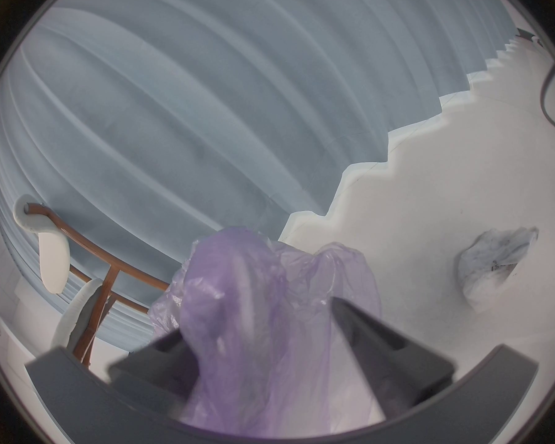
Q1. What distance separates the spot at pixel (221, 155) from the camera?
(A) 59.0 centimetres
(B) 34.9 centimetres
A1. B

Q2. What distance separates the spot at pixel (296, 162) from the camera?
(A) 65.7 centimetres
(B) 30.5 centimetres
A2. B

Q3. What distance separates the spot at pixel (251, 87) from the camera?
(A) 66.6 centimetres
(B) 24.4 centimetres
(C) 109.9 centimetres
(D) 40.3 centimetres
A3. B

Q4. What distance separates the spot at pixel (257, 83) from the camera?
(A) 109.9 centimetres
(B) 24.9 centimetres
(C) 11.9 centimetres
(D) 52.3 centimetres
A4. B

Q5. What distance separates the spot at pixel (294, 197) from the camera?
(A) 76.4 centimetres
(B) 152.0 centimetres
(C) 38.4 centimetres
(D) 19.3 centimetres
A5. C

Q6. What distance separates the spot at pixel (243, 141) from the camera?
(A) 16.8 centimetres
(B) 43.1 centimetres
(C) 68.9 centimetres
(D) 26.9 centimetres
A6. D

